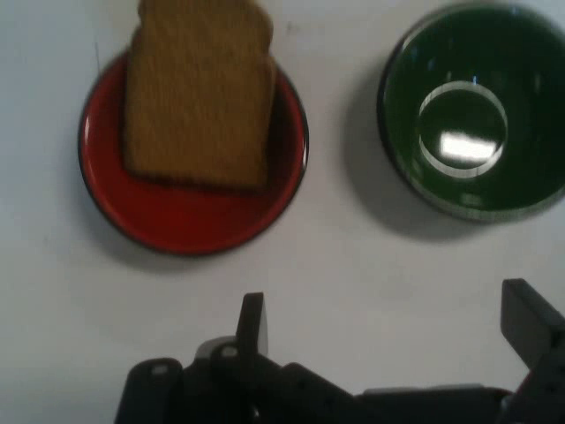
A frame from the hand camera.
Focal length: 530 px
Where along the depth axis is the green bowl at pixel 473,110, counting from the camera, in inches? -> About 16.4 inches.
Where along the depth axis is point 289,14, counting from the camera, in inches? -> About 16.7 inches.
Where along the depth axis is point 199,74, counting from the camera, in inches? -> About 14.8 inches.
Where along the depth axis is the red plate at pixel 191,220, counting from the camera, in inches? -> About 15.5 inches.
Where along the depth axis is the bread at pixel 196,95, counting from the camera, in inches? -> About 14.9 inches.
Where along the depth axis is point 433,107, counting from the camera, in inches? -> About 16.3 inches.
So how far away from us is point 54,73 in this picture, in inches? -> About 16.2 inches.
